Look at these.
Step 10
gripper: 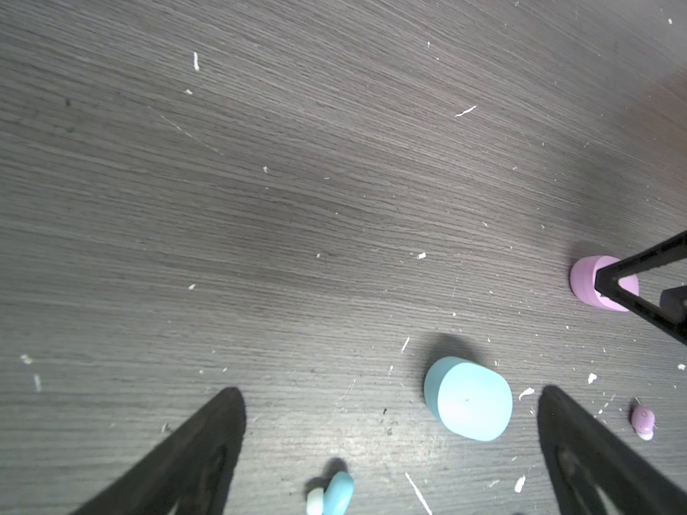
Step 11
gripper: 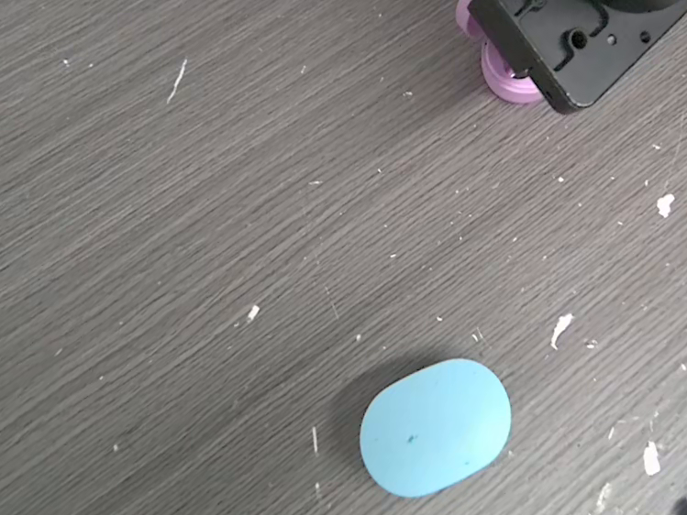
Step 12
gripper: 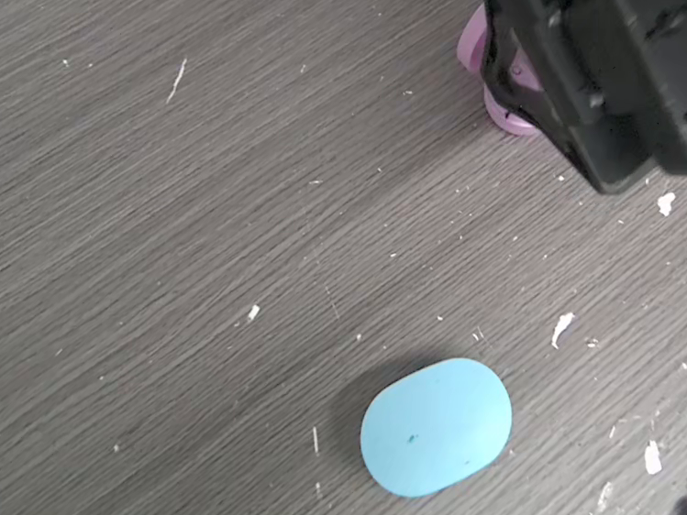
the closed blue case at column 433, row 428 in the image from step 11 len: 6 cm
